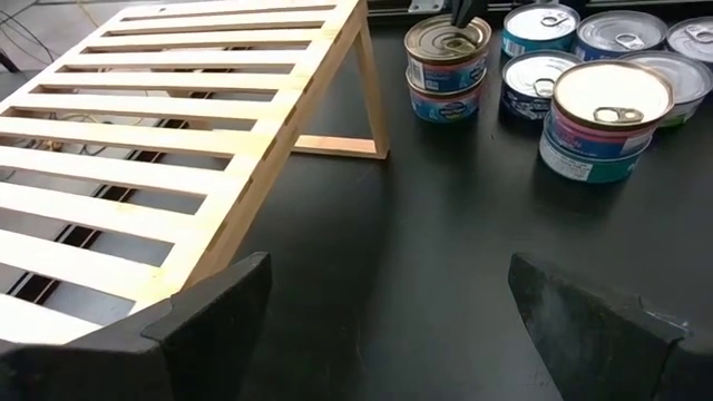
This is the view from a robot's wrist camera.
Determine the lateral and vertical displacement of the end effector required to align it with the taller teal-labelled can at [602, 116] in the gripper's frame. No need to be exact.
right by 7 in, up by 1 in

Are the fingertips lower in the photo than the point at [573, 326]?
no

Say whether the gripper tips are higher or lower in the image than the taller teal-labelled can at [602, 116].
lower

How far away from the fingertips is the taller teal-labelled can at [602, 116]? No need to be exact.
11 in

